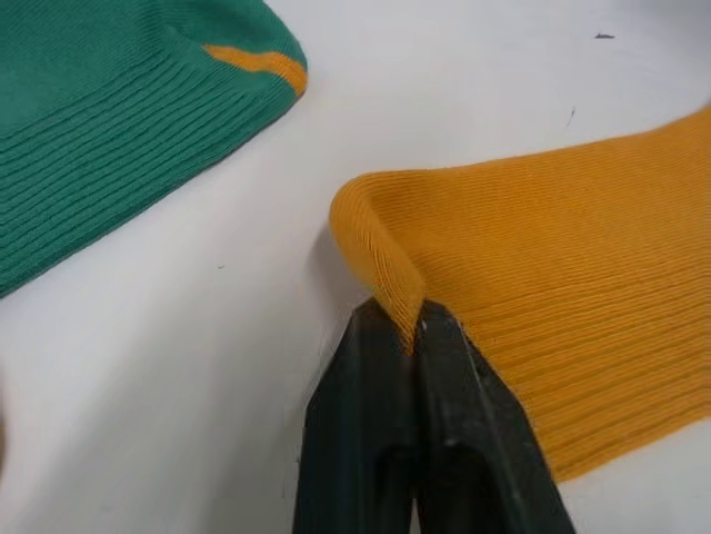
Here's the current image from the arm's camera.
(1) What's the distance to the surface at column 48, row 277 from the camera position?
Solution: The depth is 4.1 in.
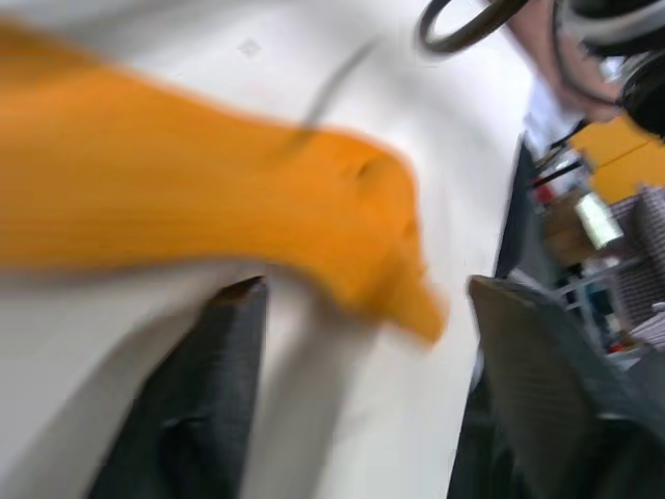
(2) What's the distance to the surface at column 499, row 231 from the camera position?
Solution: The depth is 9.4 in.
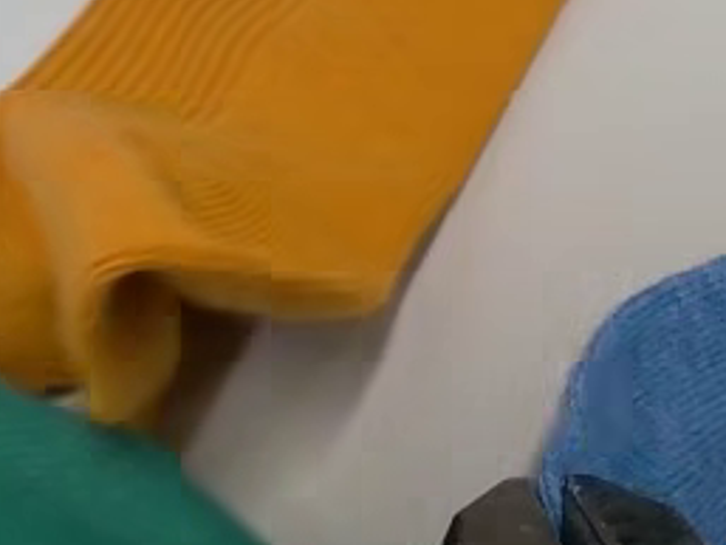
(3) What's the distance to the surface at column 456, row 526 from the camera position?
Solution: The depth is 3.2 in.
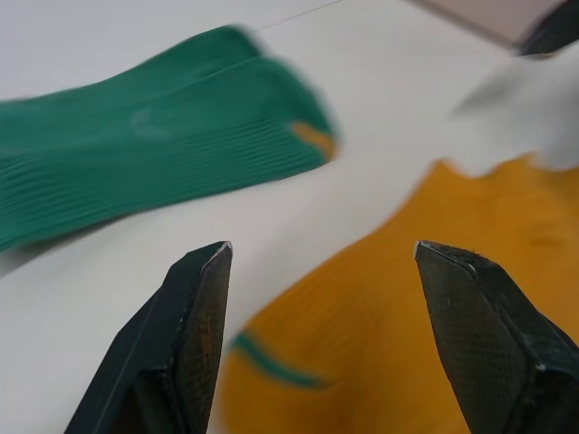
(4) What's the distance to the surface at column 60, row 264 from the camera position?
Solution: The depth is 6.1 in.
